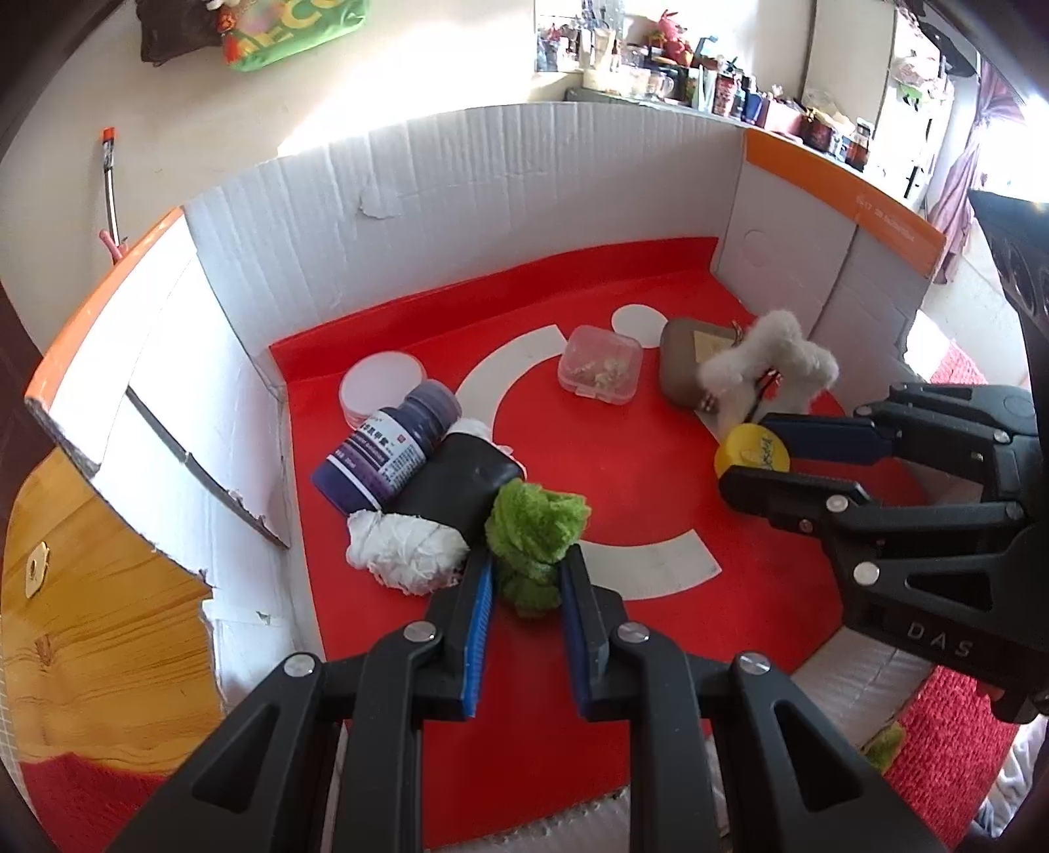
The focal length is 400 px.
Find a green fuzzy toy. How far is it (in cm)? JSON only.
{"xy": [534, 532], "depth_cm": 10.5}
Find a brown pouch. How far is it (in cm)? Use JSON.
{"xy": [689, 354], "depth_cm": 15.6}
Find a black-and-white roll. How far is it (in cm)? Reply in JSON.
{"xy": [446, 506], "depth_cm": 11.8}
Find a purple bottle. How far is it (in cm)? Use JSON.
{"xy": [386, 452], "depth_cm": 12.4}
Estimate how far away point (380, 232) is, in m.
0.139
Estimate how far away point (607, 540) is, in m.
0.131
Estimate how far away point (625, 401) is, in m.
0.162
